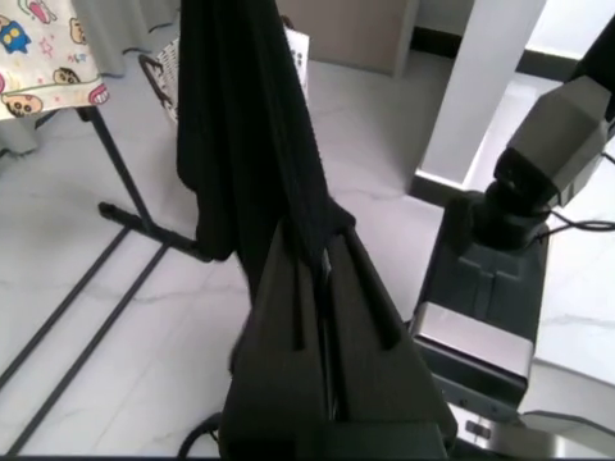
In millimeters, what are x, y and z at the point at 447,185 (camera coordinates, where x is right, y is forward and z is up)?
(385, 1190, 125)

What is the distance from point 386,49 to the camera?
1.578m

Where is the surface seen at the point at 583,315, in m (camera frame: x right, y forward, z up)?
(0.673, 1.070, -0.210)

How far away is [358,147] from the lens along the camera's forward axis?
55.14 inches

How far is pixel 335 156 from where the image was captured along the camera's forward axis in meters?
1.375

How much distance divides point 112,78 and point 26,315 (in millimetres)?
1012

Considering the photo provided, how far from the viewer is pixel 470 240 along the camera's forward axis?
2.027 ft

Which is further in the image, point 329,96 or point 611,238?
point 329,96

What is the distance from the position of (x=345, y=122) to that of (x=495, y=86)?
0.601 metres

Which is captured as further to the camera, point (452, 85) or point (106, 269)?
point (106, 269)

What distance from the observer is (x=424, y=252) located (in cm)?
116.9

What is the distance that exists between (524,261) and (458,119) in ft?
1.762

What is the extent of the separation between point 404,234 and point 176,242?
0.640 m

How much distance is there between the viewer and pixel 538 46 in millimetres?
1536

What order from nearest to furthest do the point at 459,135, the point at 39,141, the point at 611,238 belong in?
1. the point at 459,135
2. the point at 611,238
3. the point at 39,141

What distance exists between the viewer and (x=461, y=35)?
5.289ft

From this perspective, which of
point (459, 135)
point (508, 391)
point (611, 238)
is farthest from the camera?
point (611, 238)

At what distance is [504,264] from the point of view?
23.69 inches

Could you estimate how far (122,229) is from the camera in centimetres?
117.1

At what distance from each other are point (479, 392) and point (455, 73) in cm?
70.9

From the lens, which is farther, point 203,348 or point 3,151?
point 3,151

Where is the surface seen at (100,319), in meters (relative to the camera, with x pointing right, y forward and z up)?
(-0.532, 1.026, -0.229)

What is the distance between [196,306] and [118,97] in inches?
37.77
